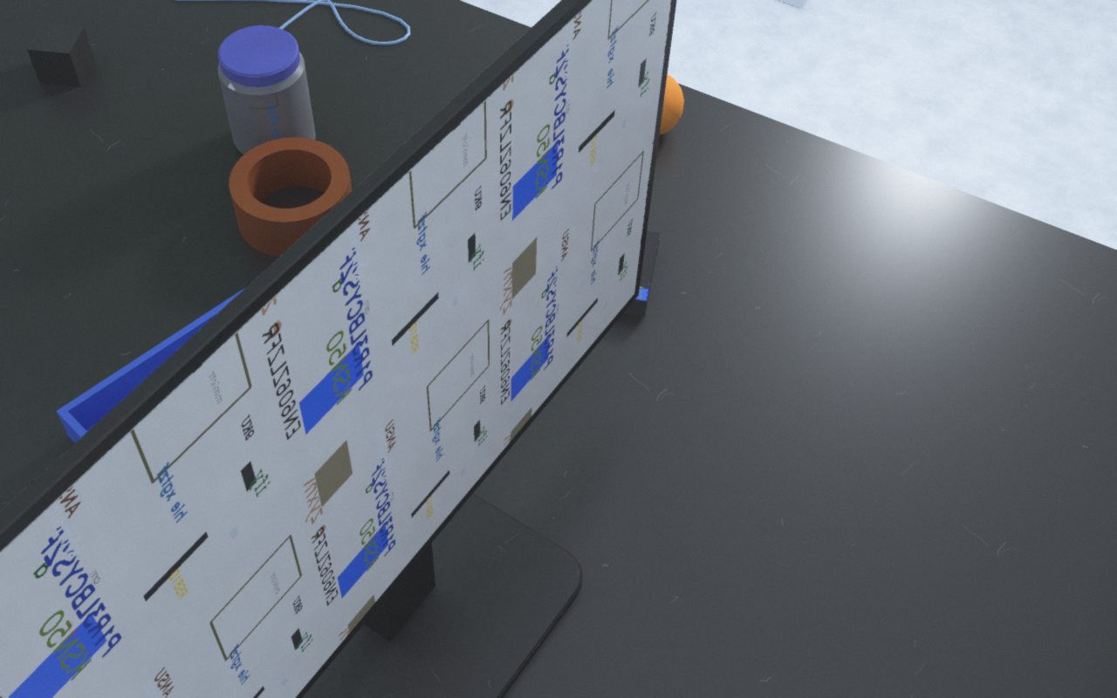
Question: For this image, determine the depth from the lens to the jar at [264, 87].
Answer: Looks like 116.4 centimeters.

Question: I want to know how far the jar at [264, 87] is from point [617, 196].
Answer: Around 44.4 centimeters.

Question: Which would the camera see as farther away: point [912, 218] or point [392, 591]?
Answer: I think point [912, 218].

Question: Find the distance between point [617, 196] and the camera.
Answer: I'd say 87.3 centimeters.

